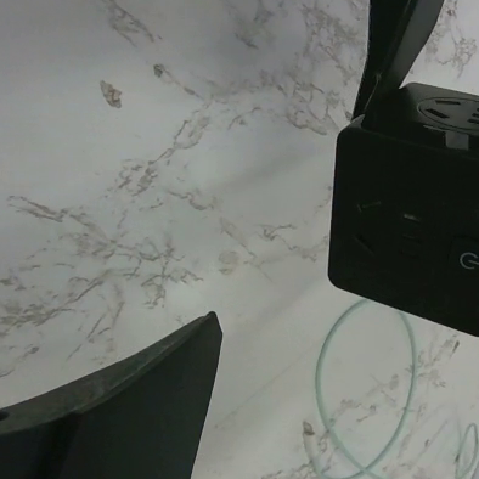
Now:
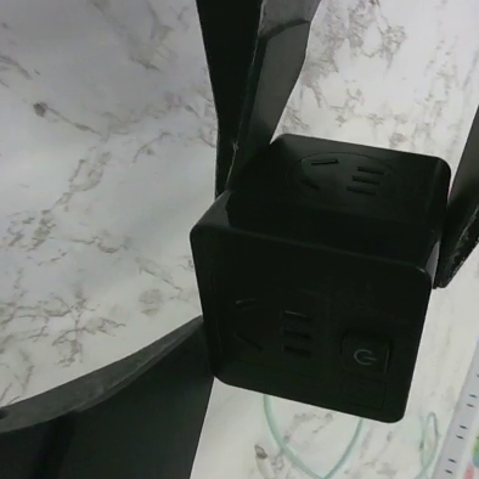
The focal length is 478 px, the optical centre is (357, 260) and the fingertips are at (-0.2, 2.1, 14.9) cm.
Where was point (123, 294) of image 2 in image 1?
[205, 250]
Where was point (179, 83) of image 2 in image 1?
[273, 64]
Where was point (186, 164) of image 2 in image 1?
[272, 139]
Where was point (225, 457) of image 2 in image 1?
[274, 428]
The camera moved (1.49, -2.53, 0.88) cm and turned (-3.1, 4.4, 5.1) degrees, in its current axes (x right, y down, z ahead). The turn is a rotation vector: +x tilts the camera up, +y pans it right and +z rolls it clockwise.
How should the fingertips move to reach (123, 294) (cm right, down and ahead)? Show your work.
In image 1: (205, 250)
Lens distortion: small
Without the rotation = (205, 250) rotated by (3.1, -4.4, -5.1) degrees = (162, 239)
Disparity in y = 239 − 294 = -55 px
Pixels from centre = 239 − 260 = -21 px
Depth = (focal length × move down − pixels from centre × move ahead) ÷ disparity = (478 × (-2.53) − (-21) × 0.88) ÷ (-55) = (-1209.34 − (-18.48)) ÷ (-55) = -1190.86 ÷ (-55) = 21.7 cm
Right of the camera = (x − centre x) × depth ÷ focal length = (123 − 357) × 21.7 ÷ 478 = -10.6 cm
Down from the camera = (y − centre y) × depth ÷ focal length = (294 − 260) × 21.7 ÷ 478 = 1.5 cm
From the fingertips = (right, down, depth) − fingertips = (-10.6, 1.5, 21.7) − (-0.2, 2.1, 14.9) = (-10.4, -0.6, 6.8) cm
Is that point where the fingertips would close? no
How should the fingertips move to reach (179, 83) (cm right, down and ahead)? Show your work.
In image 1: (273, 64)
Lens distortion: small
Without the rotation = (273, 64) rotated by (3.1, -4.4, -5.1) degrees = (213, 40)
Disparity in y = 40 − 83 = -43 px
Pixels from centre = 40 − 260 = -220 px
Depth = (focal length × move down − pixels from centre × move ahead) ÷ disparity = (478 × (-2.53) − (-220) × 0.88) ÷ (-43) = (-1209.34 − (-193.6)) ÷ (-43) = -1015.74 ÷ (-43) = 23.6 cm
Right of the camera = (x − centre x) × depth ÷ focal length = (179 − 357) × 23.6 ÷ 478 = -8.8 cm
Down from the camera = (y − centre y) × depth ÷ focal length = (83 − 260) × 23.6 ÷ 478 = -8.7 cm
From the fingertips = (right, down, depth) − fingertips = (-8.8, -8.7, 23.6) − (-0.2, 2.1, 14.9) = (-8.6, -10.8, 8.7) cm
Is that point where the fingertips would close? no
